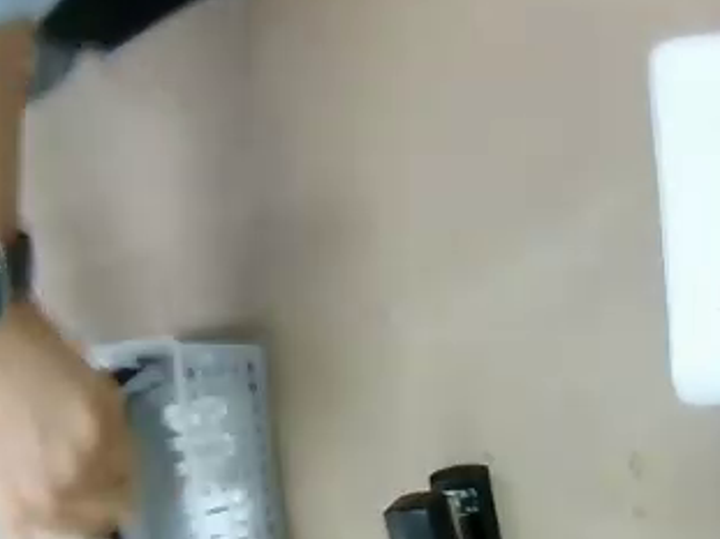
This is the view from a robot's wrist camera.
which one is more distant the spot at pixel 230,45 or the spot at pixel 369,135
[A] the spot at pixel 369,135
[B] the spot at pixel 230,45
[B] the spot at pixel 230,45
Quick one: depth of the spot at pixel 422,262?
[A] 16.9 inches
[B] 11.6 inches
[A] 16.9 inches
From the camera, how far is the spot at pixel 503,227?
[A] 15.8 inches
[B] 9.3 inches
[A] 15.8 inches
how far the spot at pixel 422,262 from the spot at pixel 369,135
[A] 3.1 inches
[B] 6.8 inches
[A] 3.1 inches
